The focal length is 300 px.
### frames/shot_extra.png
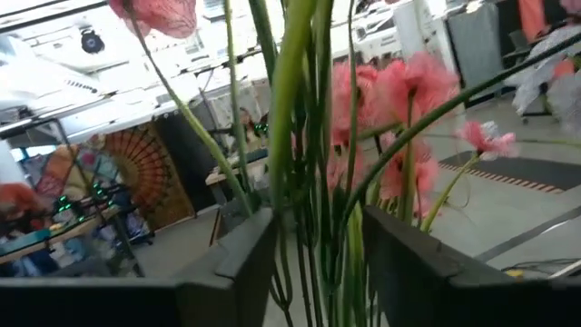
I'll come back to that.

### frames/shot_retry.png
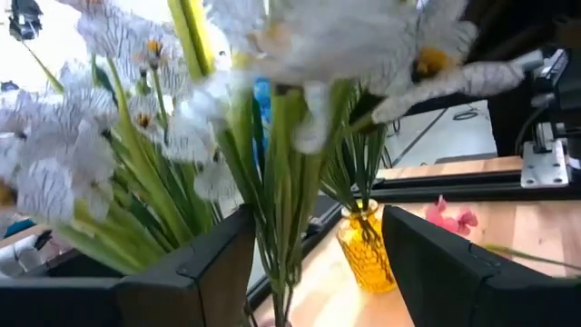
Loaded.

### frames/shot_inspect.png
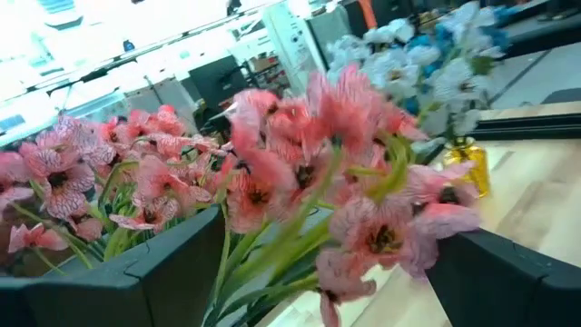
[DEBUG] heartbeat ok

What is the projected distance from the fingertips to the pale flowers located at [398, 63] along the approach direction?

148 millimeters

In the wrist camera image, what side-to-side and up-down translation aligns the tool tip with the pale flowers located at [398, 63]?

73 millimeters right, 53 millimeters up

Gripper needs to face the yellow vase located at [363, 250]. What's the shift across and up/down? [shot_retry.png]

71 millimeters right, 152 millimeters down

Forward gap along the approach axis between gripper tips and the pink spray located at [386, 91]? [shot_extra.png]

41 millimeters

